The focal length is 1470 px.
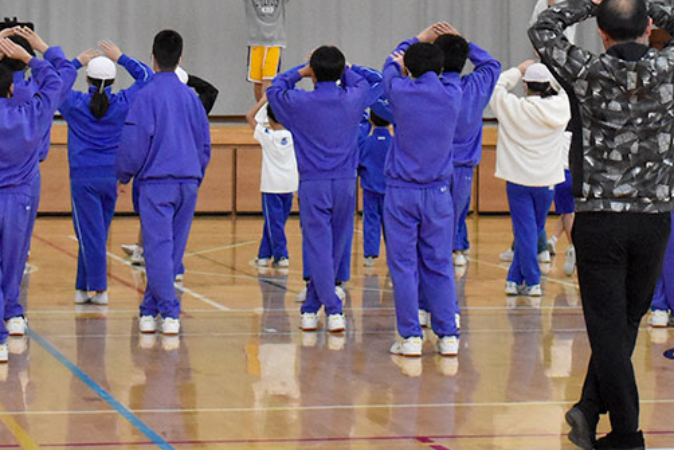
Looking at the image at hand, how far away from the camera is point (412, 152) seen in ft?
26.6

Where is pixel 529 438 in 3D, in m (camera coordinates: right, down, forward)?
(0.82, 0.91, 6.31)

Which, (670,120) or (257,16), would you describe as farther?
(257,16)

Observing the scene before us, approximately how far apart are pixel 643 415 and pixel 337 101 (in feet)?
9.50

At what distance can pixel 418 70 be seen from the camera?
320 inches

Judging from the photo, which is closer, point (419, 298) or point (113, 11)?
point (419, 298)

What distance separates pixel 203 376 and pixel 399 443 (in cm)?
183

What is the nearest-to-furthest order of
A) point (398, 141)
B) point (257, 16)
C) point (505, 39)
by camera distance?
point (398, 141) → point (257, 16) → point (505, 39)

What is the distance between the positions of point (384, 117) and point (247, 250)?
15.1 feet

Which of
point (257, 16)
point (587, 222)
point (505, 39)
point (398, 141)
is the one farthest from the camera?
point (505, 39)

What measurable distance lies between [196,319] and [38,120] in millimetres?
2318

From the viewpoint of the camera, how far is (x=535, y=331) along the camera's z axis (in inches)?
372

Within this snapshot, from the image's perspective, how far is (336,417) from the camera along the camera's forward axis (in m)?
6.71

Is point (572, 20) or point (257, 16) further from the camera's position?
point (257, 16)

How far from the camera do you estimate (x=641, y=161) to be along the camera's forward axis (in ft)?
18.8

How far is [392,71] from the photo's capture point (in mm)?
8308

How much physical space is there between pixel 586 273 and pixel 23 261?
3.62 m

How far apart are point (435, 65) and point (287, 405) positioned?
2.23 metres

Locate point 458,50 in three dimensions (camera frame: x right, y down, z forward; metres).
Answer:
(0.70, -1.00, 8.44)

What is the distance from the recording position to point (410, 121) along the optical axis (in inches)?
319

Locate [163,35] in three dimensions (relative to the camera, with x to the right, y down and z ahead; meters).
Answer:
(-1.01, -1.10, 8.46)

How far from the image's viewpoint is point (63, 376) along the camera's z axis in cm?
765

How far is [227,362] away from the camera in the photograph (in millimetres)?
8185
